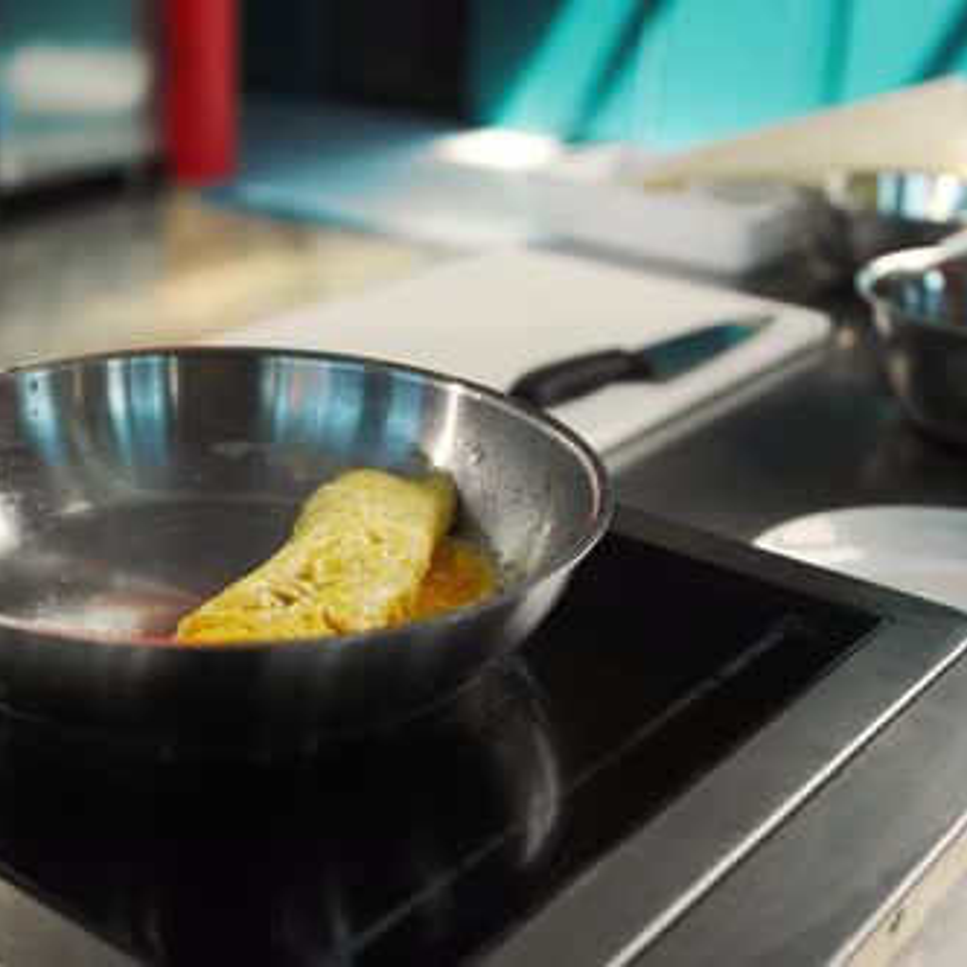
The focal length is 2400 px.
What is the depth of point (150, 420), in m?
1.048
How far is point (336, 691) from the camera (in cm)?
81.3
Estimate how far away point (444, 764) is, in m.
0.878
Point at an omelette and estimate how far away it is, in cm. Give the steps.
Location: (350, 566)
Edge pixels: (179, 630), (450, 525)
Apparent span = √((450 - 179)² + (630 - 525)²) = 291 px
True span ≈ 11.5 cm
Depth = focal length × true span / apparent span = 2400 × 11.5 / 291 = 94.8 cm
